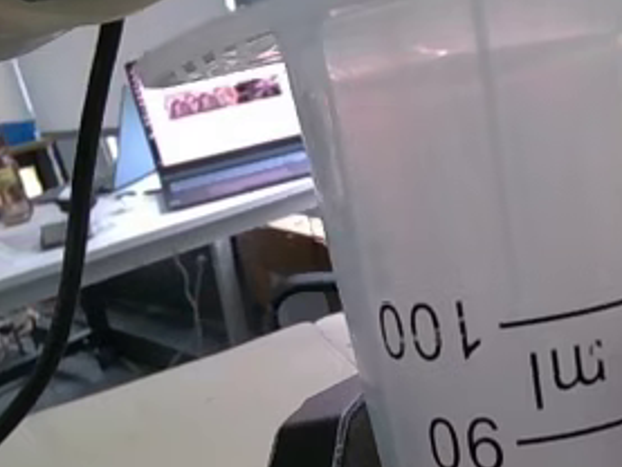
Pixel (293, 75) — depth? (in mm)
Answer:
Somewhere near 80 mm.
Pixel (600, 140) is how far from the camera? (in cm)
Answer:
Maybe 7.1 cm.
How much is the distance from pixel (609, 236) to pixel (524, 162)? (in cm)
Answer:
About 1.0 cm apart.
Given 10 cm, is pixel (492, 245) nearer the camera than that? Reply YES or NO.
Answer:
YES
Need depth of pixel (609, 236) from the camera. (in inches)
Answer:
2.8 in, roughly.
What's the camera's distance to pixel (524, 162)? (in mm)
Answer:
Somewhere near 71 mm.
